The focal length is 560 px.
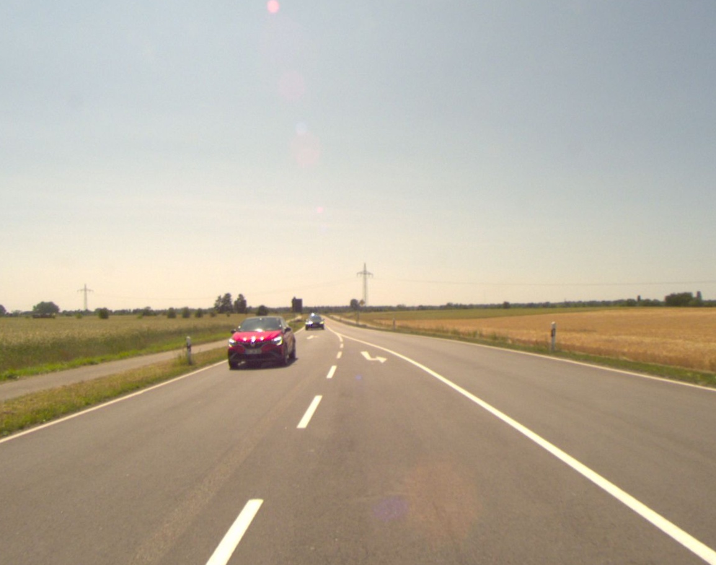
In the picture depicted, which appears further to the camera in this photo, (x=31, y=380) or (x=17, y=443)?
(x=31, y=380)

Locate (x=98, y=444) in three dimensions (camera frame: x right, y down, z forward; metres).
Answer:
(-3.62, 2.26, 7.64)

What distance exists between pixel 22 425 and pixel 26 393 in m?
5.95

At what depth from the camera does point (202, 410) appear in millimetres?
10227

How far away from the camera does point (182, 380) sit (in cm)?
1549

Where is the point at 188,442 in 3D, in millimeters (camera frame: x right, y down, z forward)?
(-2343, 2199, 7580)

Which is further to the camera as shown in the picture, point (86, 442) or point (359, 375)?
point (359, 375)

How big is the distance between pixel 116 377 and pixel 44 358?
6746 millimetres

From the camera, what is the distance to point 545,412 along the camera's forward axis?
8652mm

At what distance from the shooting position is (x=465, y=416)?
864 centimetres

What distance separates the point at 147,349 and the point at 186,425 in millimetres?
23427

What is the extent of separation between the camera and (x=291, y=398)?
442 inches

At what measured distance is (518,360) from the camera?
17091 mm

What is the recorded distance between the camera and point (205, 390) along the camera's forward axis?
1304cm

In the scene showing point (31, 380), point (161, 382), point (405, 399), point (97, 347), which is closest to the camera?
point (405, 399)

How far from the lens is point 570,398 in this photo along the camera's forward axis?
10.0 meters

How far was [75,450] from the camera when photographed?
7.40m

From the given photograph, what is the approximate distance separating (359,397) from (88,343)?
18.1m

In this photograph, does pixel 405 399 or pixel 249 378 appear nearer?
pixel 405 399

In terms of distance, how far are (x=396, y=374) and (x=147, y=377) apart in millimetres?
7147

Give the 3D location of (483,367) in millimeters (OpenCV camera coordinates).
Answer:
(3439, 2360, 15536)

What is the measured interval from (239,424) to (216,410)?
1.82 metres

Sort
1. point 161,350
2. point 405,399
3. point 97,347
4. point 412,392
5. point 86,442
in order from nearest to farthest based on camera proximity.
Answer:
point 86,442, point 405,399, point 412,392, point 97,347, point 161,350
